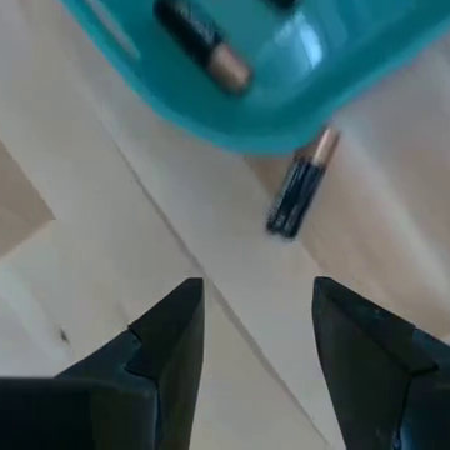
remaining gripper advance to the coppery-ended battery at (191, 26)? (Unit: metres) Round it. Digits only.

0.08

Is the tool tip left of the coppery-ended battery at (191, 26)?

no

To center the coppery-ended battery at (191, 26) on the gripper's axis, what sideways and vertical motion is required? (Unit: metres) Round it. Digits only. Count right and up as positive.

[-0.02, 0.08]

